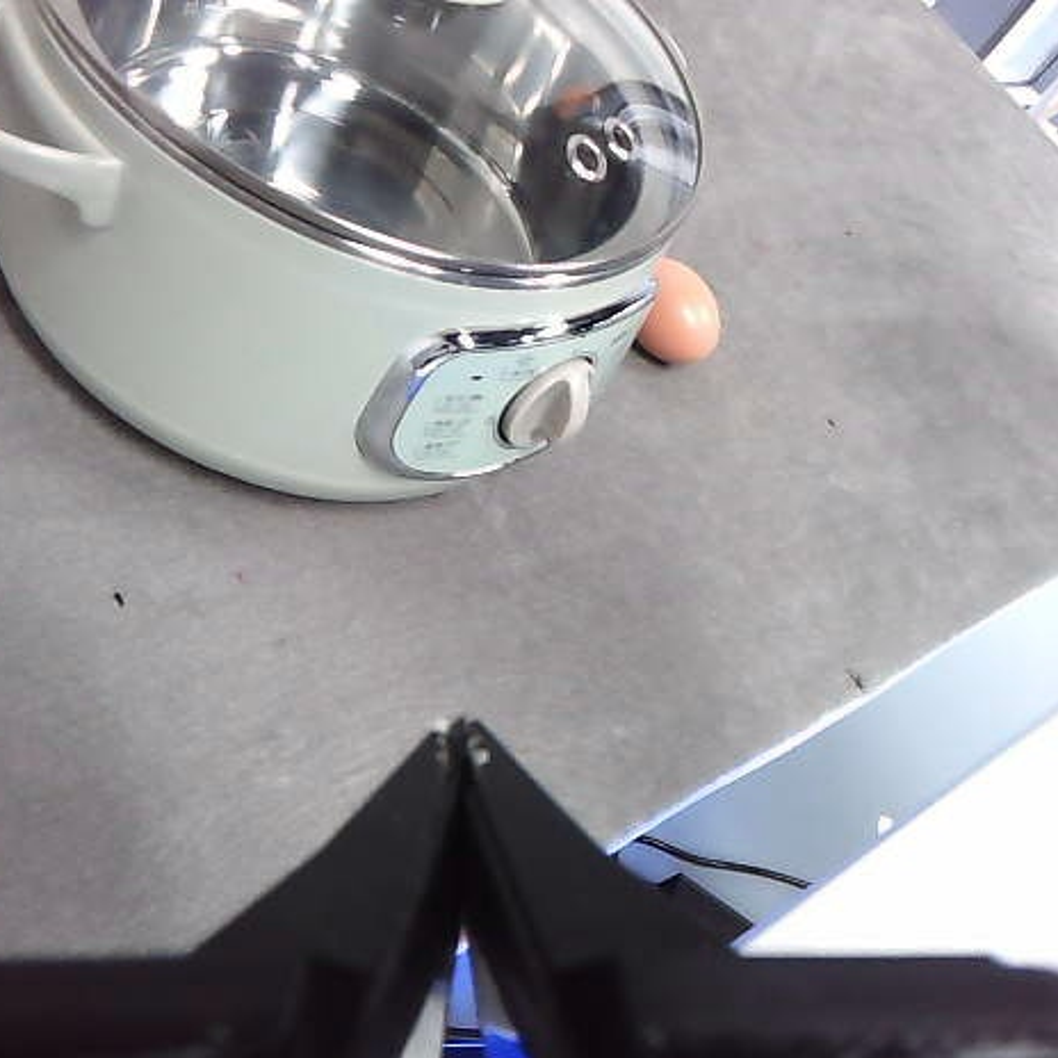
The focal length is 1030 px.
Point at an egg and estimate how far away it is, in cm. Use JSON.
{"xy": [682, 311], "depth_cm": 52.0}
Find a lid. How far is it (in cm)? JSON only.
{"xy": [400, 117], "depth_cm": 46.4}
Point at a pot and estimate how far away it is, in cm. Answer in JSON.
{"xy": [240, 299], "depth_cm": 30.2}
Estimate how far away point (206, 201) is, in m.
0.282
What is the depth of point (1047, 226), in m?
0.805
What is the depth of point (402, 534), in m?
0.414
